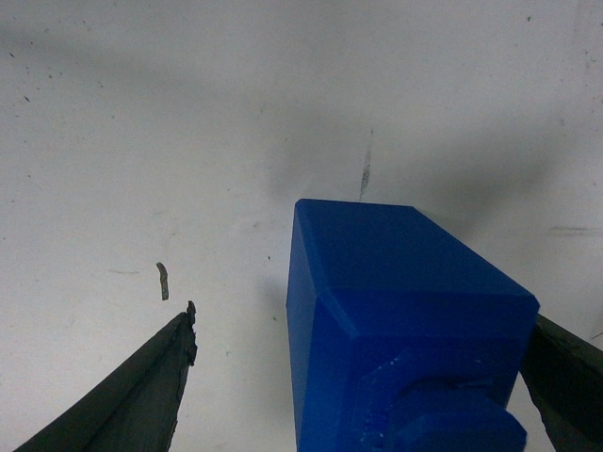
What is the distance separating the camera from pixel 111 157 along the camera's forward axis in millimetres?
125

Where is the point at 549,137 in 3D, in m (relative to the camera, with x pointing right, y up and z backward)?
(0.094, 0.036, -0.141)

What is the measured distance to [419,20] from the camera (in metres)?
0.123

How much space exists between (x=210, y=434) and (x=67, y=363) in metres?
0.069

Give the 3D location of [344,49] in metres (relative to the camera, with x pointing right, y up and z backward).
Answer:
(0.014, 0.060, -0.124)

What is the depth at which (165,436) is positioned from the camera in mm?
85

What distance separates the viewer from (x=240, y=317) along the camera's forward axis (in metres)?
0.151

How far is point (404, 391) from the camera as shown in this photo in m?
0.071

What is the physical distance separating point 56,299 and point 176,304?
4.4 cm

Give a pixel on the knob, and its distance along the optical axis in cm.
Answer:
(453,425), 6.3 cm

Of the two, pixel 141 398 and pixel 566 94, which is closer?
pixel 141 398

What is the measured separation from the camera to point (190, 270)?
0.470 feet

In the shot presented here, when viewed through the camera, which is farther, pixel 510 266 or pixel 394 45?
pixel 510 266

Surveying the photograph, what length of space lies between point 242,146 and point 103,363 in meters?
0.104

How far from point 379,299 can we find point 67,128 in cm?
11.2

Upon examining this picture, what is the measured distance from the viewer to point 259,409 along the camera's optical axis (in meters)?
0.166

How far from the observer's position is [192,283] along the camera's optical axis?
0.145m

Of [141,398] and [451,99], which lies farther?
[451,99]
